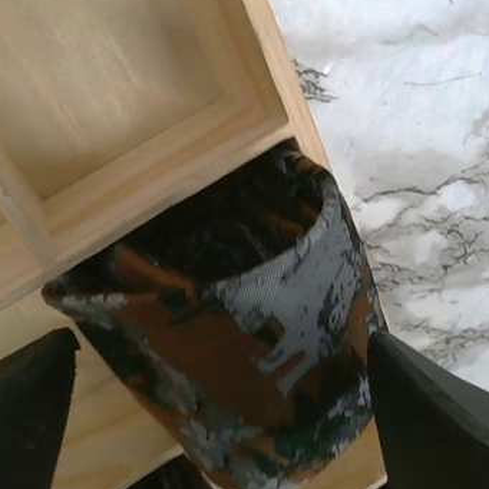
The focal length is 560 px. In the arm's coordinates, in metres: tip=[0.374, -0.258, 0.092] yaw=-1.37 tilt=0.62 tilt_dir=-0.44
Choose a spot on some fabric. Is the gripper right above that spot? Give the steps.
Fabric: pixel (233, 311)
Going straight down, the gripper lands at: (220, 343)
Error right in the picture ~ -0.006 m (measured parallel to the ground, though from here the point appears right of the landing spot)
Error up in the picture ~ 0.023 m
Picture right, in the arm's axes = (cos(yaw), sin(yaw)) = (cos(-1.37), sin(-1.37)) = (0.199, -0.980)
Picture up, in the arm's axes = (-sin(yaw), cos(yaw)) = (0.980, 0.199)
Move = error right * picture right + error up * picture up = -0.006 * (0.199, -0.980) + 0.023 * (0.980, 0.199) = (0.021, 0.010) m
Goal = tip + move = (0.374, -0.258) + (0.021, 0.010) = (0.395, -0.248) m
Distance to move = sqrt(0.021**2 + 0.010**2) = 0.023 m
Lined up (within 0.02 m)? 0.023 >= 0.02, so no
